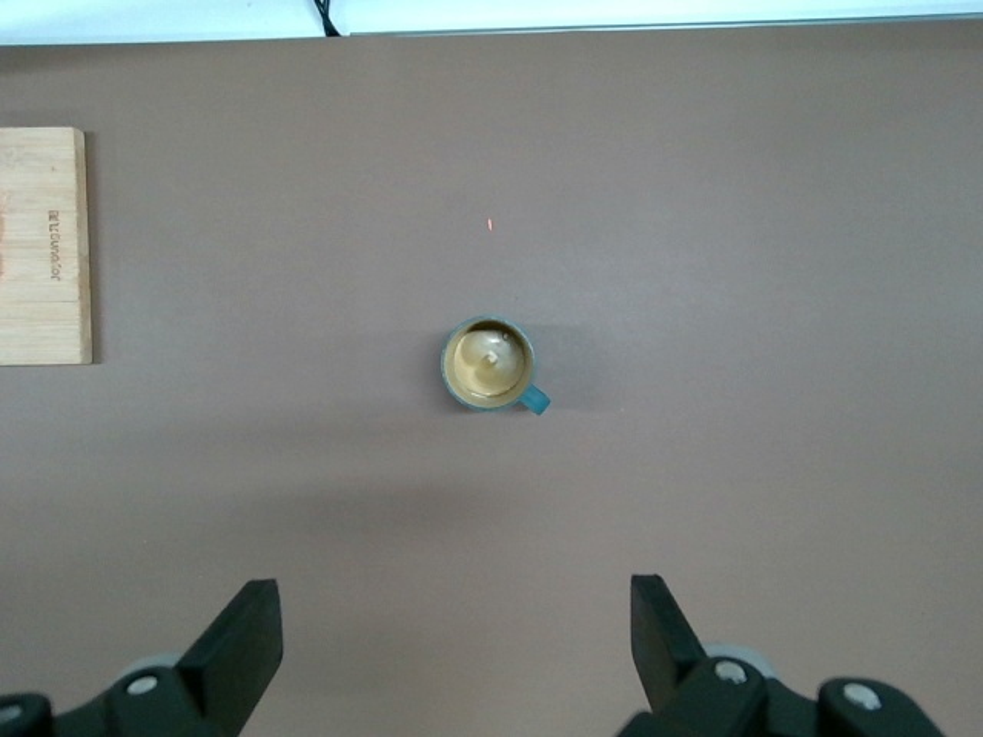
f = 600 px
Estimate the distance between the camera and the cup at (486, 356). (Unit: inches)
23.5
Does the direction the gripper faces take it within 0.4 inches of the cup at (486, 356)? Yes or no?
No
